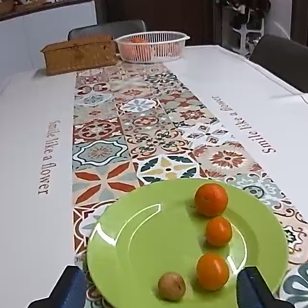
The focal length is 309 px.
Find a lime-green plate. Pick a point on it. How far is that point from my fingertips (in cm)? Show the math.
Where the fingertips would meet: at (160, 274), depth ≈ 13.1 cm
Lime-green plate: at (145, 234), depth ≈ 36.3 cm
Forward = object depth − fingertip depth = 36.3 − 13.1 = 23.2 cm
Right of the fingertips ≈ -1.9 cm
Down from the fingertips ≈ 1.4 cm
Total distance = √(forward² + right² + down²) = √(23.2² + (-1.9)² + 1.4²) = 23.3 cm
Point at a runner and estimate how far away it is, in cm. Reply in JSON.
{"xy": [115, 134], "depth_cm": 58.6}
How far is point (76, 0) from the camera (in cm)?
165.2
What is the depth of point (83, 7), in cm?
165.9
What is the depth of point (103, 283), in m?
0.293
